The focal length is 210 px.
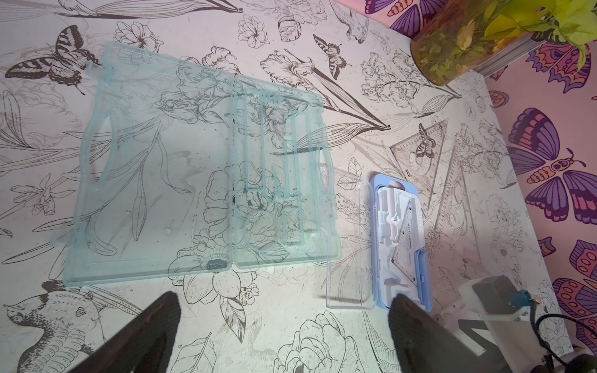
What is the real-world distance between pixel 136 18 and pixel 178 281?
1.081ft

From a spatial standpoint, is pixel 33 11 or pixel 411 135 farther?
pixel 411 135

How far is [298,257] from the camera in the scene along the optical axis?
0.949 ft

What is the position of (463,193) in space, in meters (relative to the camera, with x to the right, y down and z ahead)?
(0.356, 0.014, 0.491)

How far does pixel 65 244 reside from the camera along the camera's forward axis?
19.2cm

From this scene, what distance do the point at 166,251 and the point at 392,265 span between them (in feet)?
1.04

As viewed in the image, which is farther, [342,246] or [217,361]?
[342,246]

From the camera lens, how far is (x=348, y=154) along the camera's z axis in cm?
37.7

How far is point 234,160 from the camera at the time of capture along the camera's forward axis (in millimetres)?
285

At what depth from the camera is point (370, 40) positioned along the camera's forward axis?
19.80 inches

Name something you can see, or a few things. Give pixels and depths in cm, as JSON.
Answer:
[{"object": "green tray", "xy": [154, 178], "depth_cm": 23.9}]

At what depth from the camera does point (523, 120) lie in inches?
25.44

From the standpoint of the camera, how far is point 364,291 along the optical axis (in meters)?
0.32

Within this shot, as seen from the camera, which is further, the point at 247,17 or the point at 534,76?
the point at 534,76

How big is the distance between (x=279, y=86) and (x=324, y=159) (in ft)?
0.44

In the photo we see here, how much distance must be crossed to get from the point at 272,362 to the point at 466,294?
0.25 metres

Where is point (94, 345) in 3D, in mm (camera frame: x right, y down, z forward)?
(-185, 135, 185)

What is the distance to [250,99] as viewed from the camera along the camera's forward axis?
321 mm
